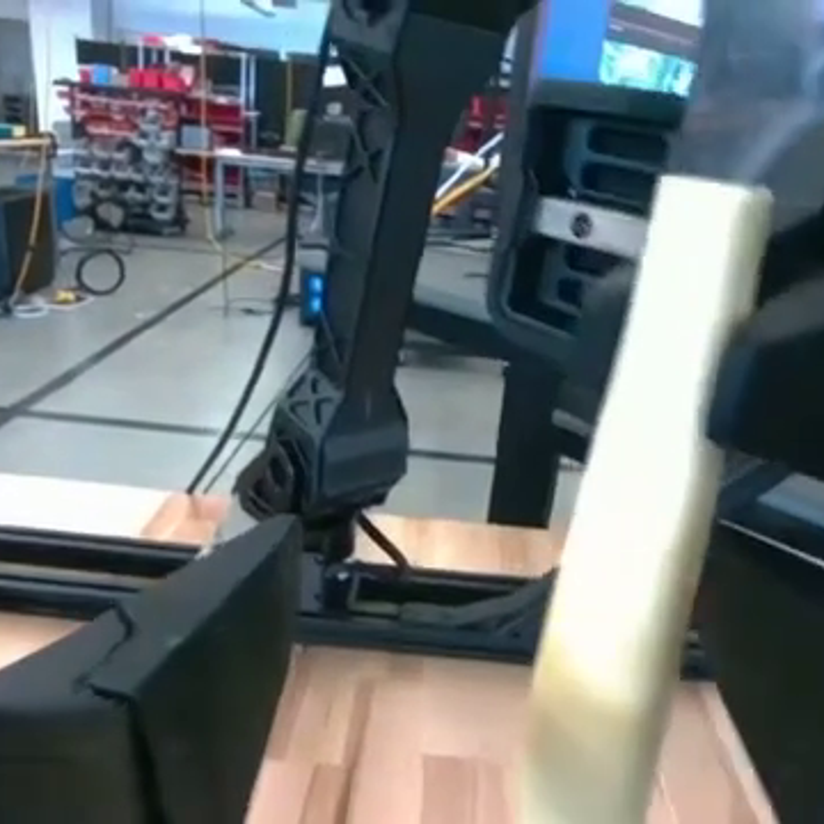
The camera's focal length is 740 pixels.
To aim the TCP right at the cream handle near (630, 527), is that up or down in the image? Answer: up
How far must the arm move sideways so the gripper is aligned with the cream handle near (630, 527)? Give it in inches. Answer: 0.5 inches to the right
